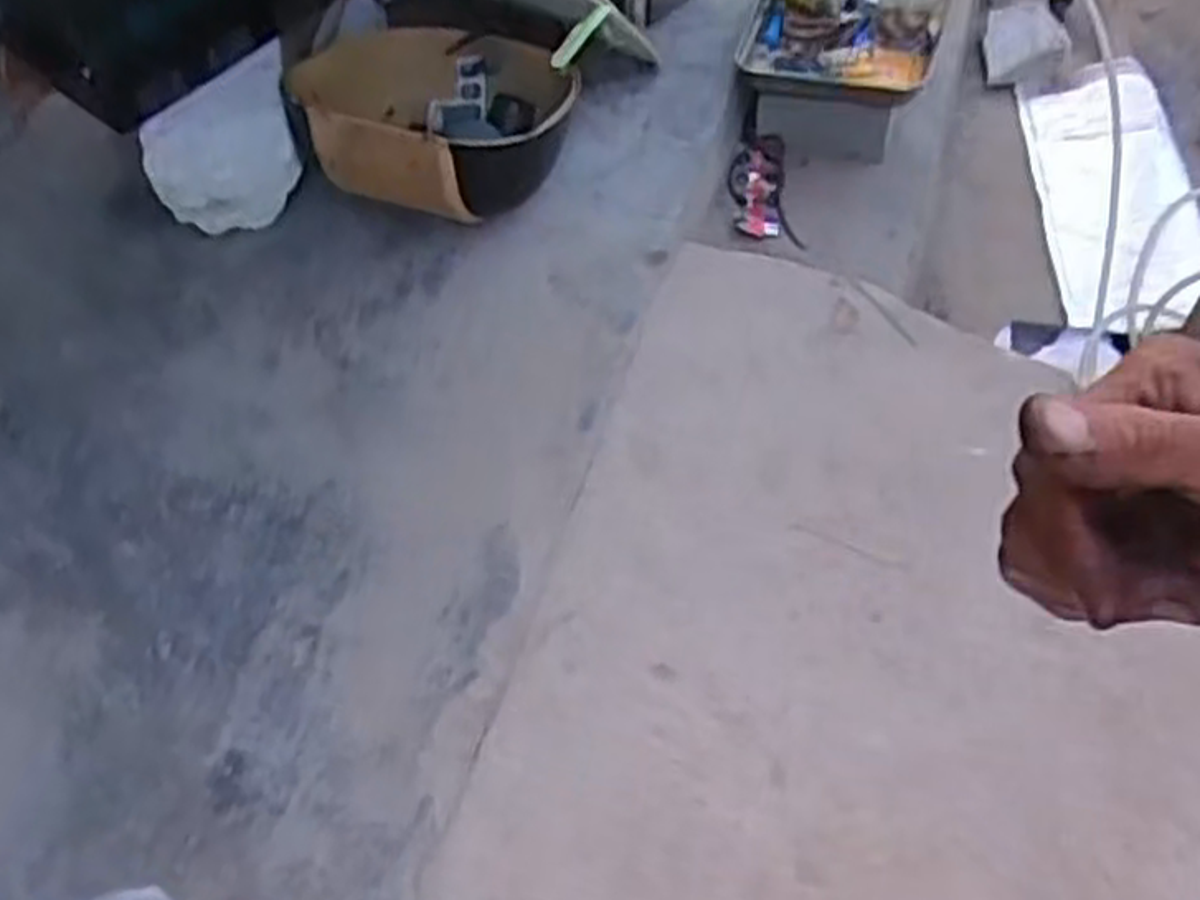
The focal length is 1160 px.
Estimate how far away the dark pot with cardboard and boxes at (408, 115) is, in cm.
145.7
